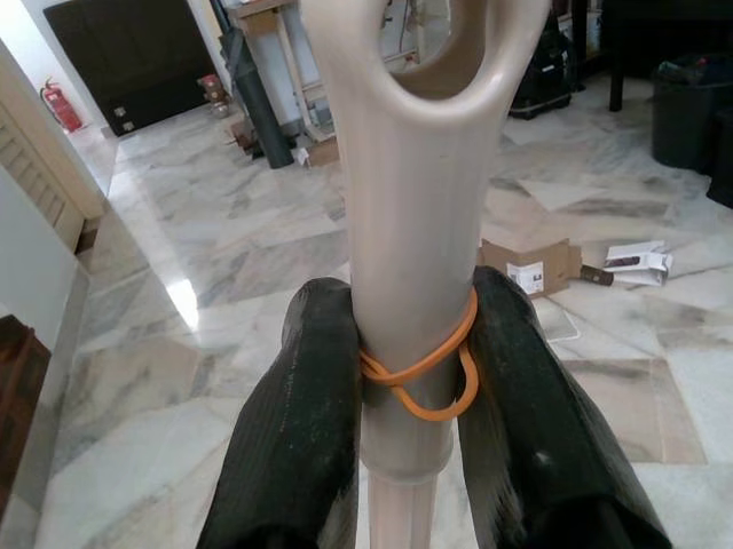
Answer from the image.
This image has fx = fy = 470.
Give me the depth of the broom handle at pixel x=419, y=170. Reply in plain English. 2.4 inches from the camera.
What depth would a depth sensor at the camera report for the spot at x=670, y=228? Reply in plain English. Estimated at 50.0 inches.
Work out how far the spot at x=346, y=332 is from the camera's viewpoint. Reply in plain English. Maybe 2.9 inches.
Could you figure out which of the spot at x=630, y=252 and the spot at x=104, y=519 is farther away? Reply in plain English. That would be the spot at x=630, y=252.
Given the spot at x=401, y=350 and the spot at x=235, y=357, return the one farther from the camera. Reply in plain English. That would be the spot at x=235, y=357.
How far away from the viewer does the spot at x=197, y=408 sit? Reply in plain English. Around 45.1 inches.
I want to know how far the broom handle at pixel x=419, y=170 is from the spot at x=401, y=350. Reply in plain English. Close to 1.2 inches.
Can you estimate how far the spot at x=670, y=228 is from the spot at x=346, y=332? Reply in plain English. Just about 57.6 inches.
